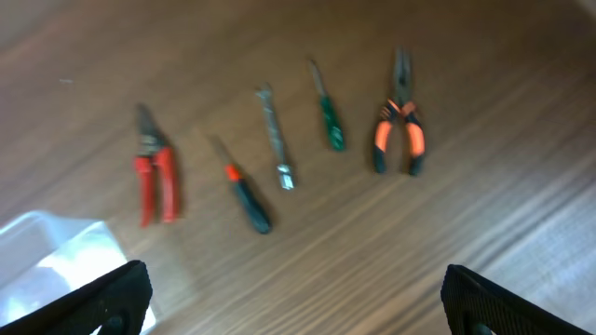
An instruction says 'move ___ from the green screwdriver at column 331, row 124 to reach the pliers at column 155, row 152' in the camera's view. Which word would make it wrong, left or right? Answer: right
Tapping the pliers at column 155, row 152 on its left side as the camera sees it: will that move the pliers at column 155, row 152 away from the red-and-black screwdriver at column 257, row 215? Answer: no
